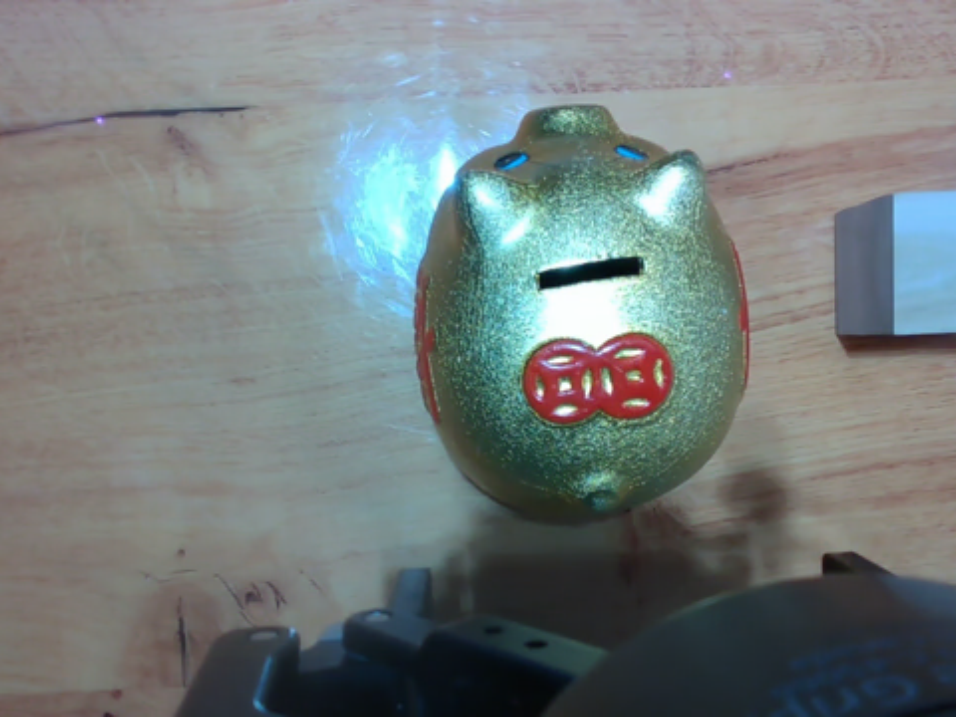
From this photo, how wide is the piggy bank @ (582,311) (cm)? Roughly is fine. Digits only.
12
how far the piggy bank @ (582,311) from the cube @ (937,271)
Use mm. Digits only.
163
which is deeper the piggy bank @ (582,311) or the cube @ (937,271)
cube
